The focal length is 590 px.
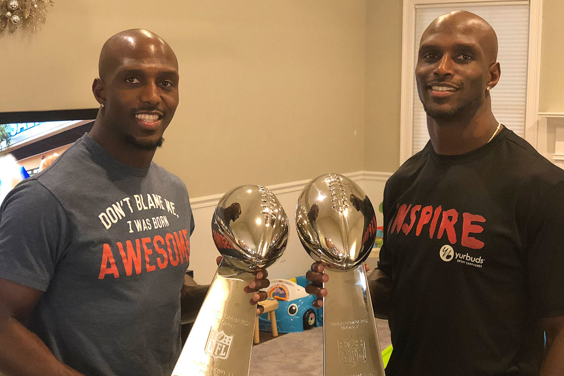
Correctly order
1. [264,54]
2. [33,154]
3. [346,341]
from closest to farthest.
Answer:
1. [346,341]
2. [33,154]
3. [264,54]

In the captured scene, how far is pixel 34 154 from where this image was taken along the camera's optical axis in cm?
287

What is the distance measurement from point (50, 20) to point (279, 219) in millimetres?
2207

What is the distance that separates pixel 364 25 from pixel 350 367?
166 inches

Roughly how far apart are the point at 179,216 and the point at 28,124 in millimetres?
1588

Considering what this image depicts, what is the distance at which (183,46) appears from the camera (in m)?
3.69

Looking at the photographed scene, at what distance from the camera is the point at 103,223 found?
1.45m

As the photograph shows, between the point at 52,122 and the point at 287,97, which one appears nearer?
the point at 52,122

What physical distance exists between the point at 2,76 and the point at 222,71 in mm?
1472

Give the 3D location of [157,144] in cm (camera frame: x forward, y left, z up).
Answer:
(162, 34, 12)

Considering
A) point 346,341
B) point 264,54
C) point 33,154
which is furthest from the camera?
point 264,54

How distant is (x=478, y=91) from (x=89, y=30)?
7.87 feet

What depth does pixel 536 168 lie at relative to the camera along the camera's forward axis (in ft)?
4.55

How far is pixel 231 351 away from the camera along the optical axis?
1367 millimetres

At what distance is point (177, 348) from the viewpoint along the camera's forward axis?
167cm

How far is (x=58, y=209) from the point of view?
1.39 m

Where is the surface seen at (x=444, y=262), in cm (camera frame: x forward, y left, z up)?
(147, -41, -19)

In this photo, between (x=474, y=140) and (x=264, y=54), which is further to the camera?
(x=264, y=54)

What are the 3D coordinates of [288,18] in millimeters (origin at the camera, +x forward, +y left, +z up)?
(4410, -48, 1273)

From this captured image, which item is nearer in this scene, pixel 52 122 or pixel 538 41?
pixel 52 122

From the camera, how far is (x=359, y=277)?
1461 mm

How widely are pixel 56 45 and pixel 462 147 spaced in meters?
2.35

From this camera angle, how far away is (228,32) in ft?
13.1
